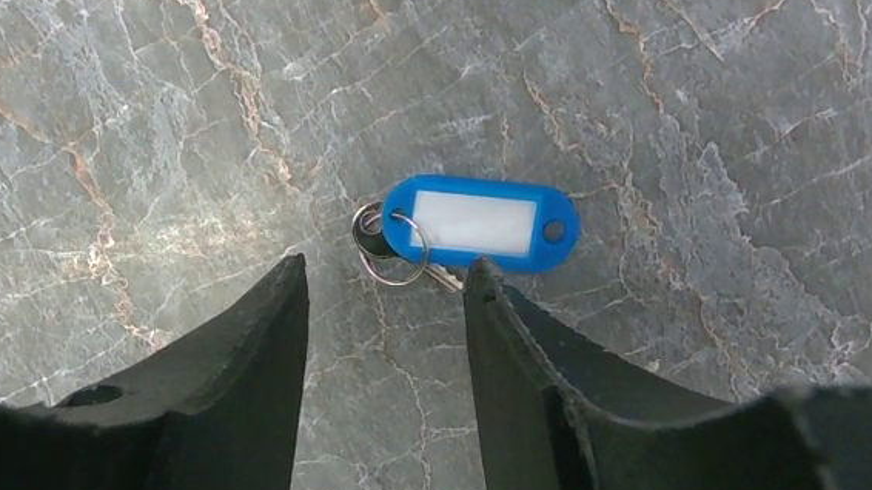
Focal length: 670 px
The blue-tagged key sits 0.031 metres from the gripper's fingertips.
